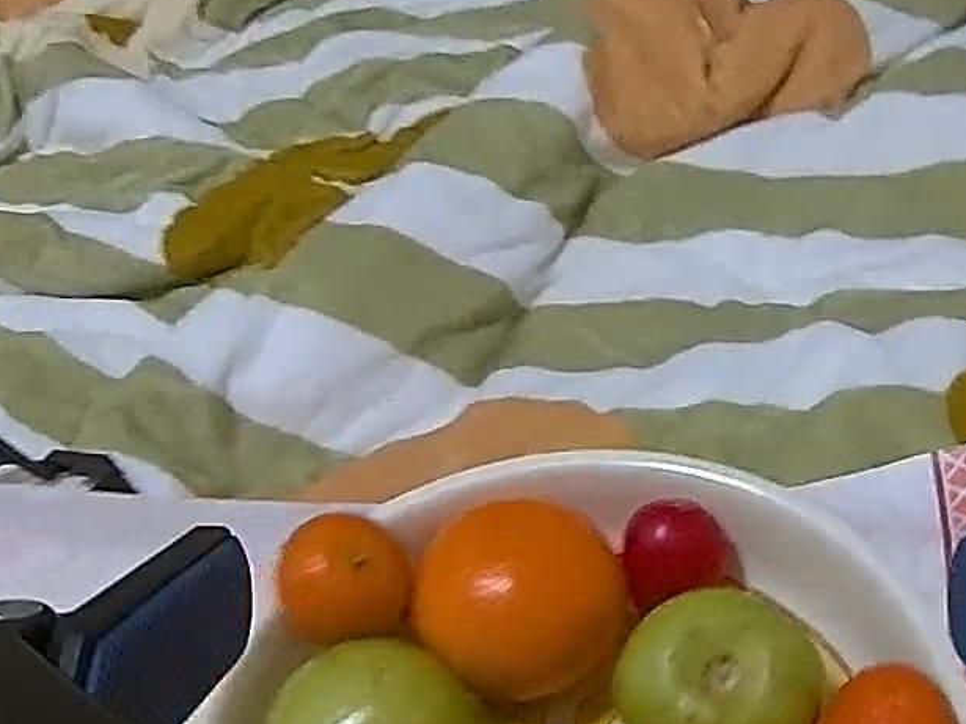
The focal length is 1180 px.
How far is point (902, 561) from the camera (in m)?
0.341
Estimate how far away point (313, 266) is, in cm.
68.7
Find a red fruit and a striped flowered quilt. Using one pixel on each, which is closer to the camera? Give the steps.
Red fruit: at (674, 548), depth: about 31.0 cm
Striped flowered quilt: at (230, 187), depth: about 81.7 cm
Depths: 31.0 < 81.7
Answer: red fruit
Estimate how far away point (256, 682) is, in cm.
29.6
